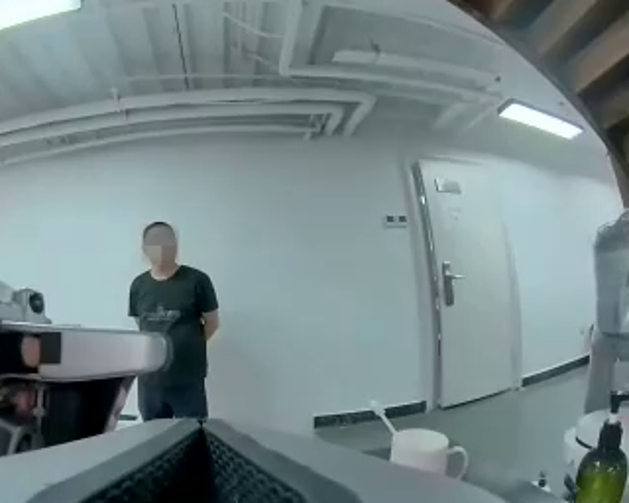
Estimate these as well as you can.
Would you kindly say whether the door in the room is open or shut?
The door is shut.
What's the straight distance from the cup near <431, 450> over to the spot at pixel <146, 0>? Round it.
195 cm.
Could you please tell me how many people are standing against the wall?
There is one person standing by the wall.
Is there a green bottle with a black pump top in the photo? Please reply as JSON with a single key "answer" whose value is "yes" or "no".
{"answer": "yes"}
